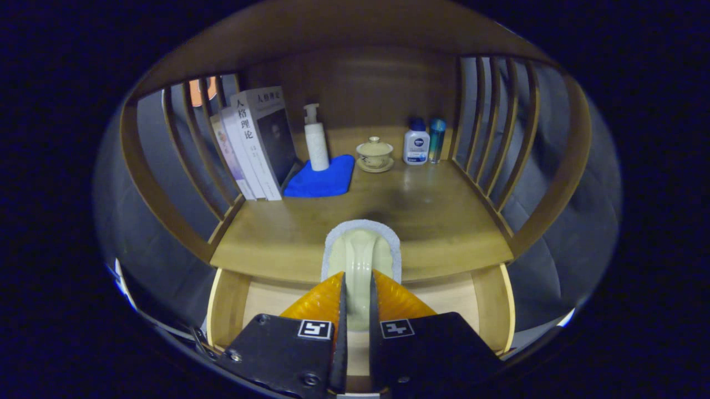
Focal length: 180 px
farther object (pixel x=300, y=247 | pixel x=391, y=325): Pixel x=300, y=247
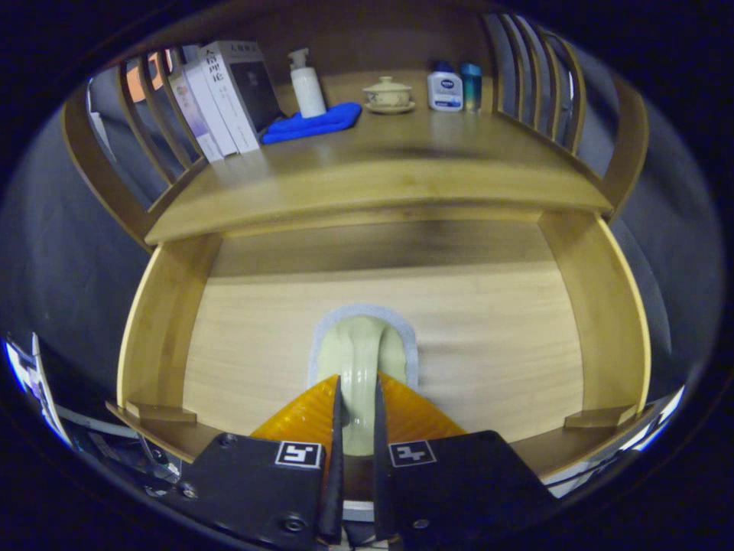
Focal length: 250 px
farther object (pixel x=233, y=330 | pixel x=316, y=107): Pixel x=316, y=107
